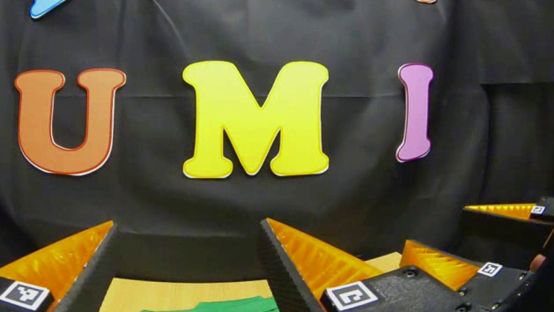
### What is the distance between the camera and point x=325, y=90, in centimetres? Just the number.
65.1

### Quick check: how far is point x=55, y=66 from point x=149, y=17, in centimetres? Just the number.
26.3

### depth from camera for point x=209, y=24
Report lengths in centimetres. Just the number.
56.0

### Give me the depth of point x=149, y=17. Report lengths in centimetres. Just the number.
52.0

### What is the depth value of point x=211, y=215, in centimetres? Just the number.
60.4

